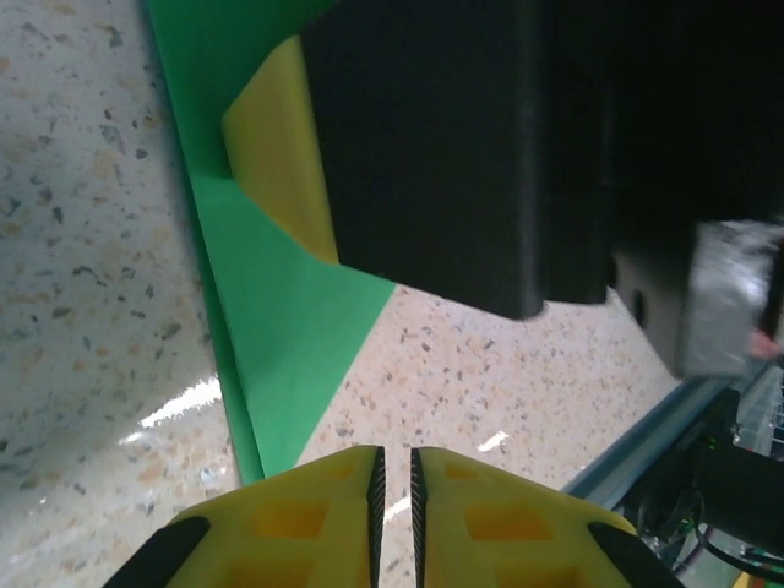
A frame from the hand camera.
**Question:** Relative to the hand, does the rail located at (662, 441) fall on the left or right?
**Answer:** Right

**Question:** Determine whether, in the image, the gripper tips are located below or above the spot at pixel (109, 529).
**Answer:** Above

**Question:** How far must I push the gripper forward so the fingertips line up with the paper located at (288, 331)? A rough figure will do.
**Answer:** ~4 cm

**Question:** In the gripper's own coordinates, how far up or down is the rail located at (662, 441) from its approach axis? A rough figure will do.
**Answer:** Down 17 cm

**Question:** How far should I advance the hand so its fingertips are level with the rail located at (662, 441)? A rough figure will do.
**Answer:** ~19 cm

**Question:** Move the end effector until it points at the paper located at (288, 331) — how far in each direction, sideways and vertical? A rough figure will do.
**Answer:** Left 3 cm, then up 1 cm

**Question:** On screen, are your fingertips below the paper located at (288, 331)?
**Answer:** Yes

